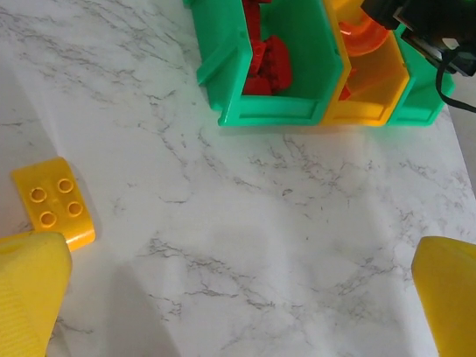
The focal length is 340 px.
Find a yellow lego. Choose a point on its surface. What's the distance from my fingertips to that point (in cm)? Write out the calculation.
Where the fingertips would meet: at (241, 252), depth: about 9.5 cm
Yellow lego: at (54, 204), depth: about 21.2 cm
Ahead = object depth - fingertip depth = 21.2 - 9.5 = 11.7 cm
Right of the fingertips: about -11.5 cm
Down from the fingertips: about 0.7 cm
Straight-line distance = sqrt(ahead^2 + right^2 + down^2) = sqrt(11.7^2 + (-11.5)^2 + 0.7^2) = 16.4 cm
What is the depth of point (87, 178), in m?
0.246
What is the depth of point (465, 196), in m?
0.554
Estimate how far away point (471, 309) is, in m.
0.076
